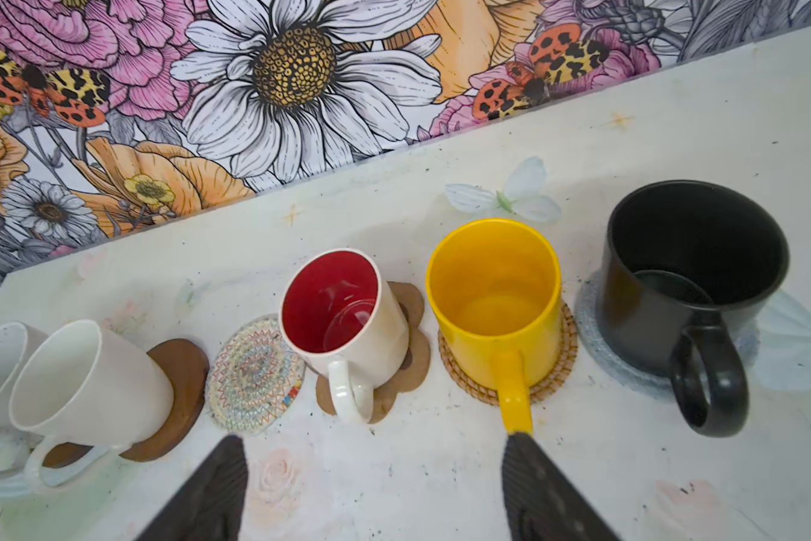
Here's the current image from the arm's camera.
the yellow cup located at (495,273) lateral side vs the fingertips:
right
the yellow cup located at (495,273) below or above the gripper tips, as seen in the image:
above
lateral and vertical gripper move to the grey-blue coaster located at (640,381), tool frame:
7.3 in to the right; 4.9 in down
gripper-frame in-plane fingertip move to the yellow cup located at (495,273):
3.8 in to the right; 3.3 in down
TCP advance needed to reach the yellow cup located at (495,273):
7.8 in
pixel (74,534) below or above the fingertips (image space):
below
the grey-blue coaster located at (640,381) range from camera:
10.9 in
